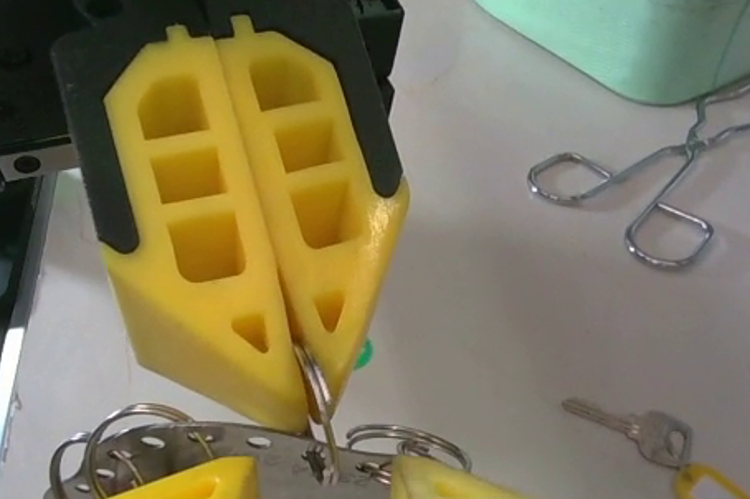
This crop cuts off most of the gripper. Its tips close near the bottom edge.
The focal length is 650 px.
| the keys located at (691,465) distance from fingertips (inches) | 9.3 |
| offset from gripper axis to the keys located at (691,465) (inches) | 6.0 right / 4.9 down |
